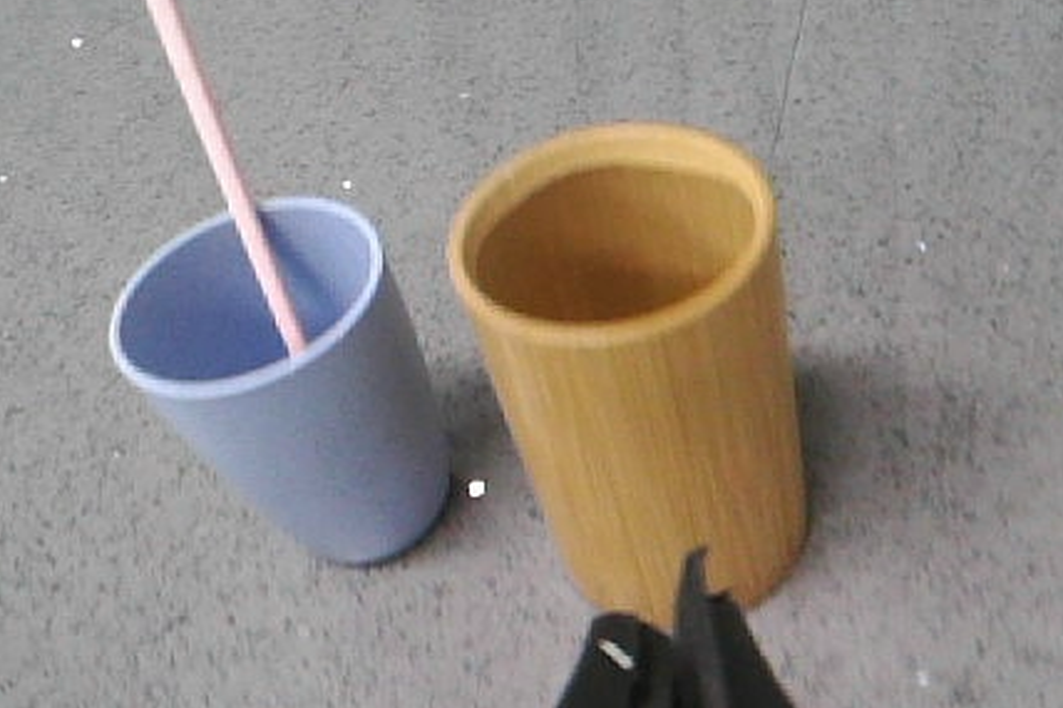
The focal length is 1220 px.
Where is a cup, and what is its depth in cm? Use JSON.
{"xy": [324, 435], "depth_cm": 34.0}
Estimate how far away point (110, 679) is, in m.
0.391
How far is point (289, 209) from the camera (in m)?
0.365
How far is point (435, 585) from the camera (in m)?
0.393
